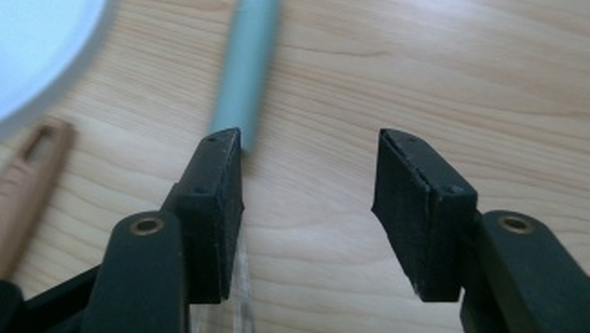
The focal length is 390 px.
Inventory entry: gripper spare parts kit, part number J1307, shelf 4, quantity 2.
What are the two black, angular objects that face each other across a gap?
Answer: The jaws of a gripper.
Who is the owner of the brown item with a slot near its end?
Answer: The photograph does not show who owns it, so I cannot tell.
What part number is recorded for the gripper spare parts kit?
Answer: The recorded part number is J1307.
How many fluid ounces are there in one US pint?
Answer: 16 US fluid ounces.
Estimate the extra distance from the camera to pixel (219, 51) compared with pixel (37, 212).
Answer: 39 millimeters
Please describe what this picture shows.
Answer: The picture shows two black gripper jaws above a light wood-grain surface, with a blurry blue-green handle, a brown slotted handle and part of a pale rounded object nearby.
